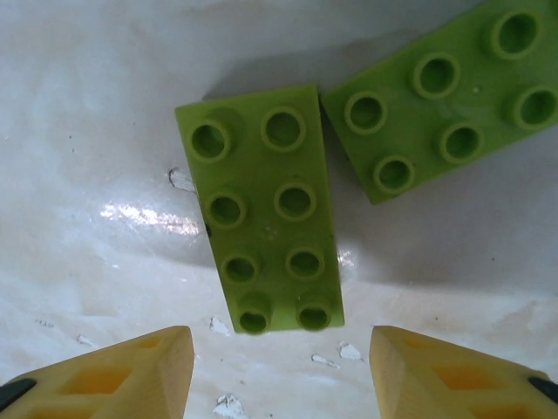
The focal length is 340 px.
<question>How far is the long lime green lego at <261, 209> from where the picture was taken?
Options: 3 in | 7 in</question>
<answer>3 in</answer>
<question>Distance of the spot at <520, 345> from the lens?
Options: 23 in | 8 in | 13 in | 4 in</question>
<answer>4 in</answer>
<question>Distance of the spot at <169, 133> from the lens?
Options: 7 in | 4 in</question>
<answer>4 in</answer>
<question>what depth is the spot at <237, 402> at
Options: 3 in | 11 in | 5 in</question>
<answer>5 in</answer>
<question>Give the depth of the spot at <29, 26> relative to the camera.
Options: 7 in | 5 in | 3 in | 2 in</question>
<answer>3 in</answer>
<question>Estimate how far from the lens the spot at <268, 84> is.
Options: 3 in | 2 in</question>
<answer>3 in</answer>
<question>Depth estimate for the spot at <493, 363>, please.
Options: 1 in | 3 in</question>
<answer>3 in</answer>
